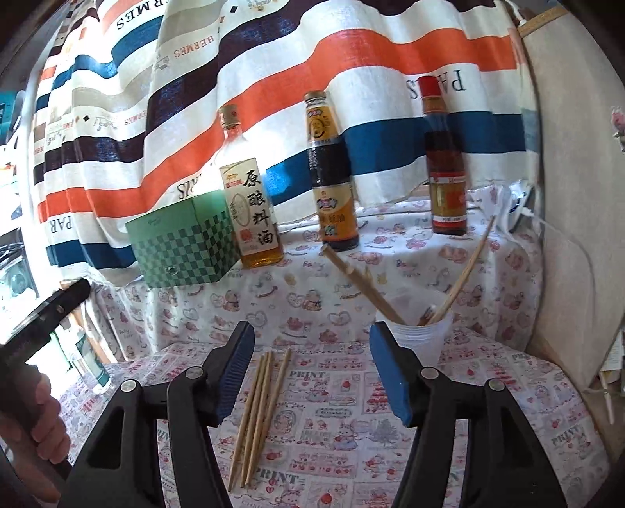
[request] Can you estimate how far the printed tablecloth located at <336, 406> is from the point at <126, 283> (centimeters)? No need to be exact.
[reply] Best guess: 51 cm.
[request] Compute the depth difference, the point at <144, 118> minus the point at <204, 431>. [centimeters] No need to be exact.
[reply] 31 cm behind.
[request] Give me the range from the camera to the printed tablecloth located at <336, 406>. [centimeters] No need to be exact.
[reply] 26 cm from the camera.
[request] Straight-line distance, the point at <204, 431> to the point at <144, 118> (centimeters)? No need to be exact.
[reply] About 60 cm.
[request] I'd like the distance from the camera to the point at <333, 284>. [centimeters] No need to be exact.
[reply] Its depth is about 34 cm.
[request] Can you tell how far the point at <265, 65> is from the camera (centimeters)? No need to be exact.
[reply] Estimated at 28 cm.
